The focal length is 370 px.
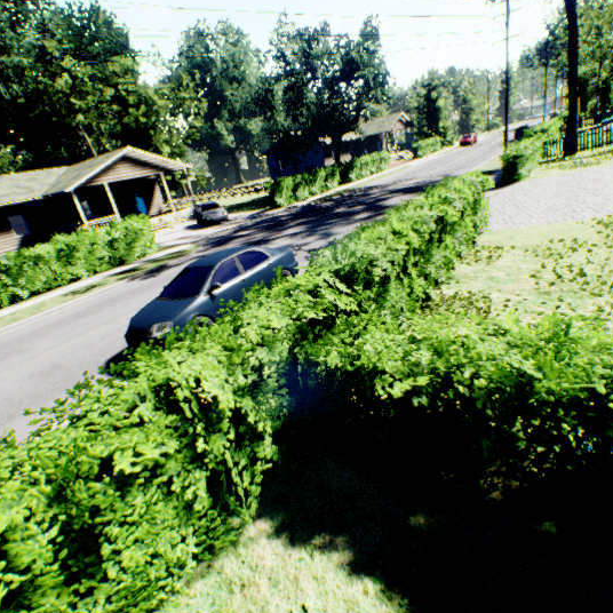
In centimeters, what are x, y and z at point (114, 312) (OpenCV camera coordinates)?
(-638, 19, 1242)

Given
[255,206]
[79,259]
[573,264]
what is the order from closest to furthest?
[573,264] < [79,259] < [255,206]

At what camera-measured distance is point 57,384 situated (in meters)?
8.29

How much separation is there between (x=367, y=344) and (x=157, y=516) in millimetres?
2564

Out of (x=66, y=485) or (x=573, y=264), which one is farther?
(x=573, y=264)

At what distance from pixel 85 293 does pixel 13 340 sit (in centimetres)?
388

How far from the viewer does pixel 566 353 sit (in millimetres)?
2976

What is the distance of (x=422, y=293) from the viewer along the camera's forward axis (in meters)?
7.83

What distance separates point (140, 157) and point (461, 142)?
4815 cm

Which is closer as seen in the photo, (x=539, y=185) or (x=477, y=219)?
(x=477, y=219)

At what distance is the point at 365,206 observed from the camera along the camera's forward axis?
2250 centimetres

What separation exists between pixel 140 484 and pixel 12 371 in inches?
354

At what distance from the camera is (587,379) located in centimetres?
272

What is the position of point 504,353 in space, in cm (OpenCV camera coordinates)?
(196, 46, 355)

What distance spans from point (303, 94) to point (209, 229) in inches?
718

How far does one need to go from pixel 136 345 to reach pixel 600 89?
227 feet

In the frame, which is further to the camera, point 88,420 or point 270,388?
point 270,388

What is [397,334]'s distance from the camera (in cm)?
456

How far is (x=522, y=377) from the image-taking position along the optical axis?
315cm

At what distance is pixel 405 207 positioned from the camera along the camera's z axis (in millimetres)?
9241

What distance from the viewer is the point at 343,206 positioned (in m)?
24.2

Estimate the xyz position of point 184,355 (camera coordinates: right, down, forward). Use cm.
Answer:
(-128, 51, 389)

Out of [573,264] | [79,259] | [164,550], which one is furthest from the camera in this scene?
[79,259]
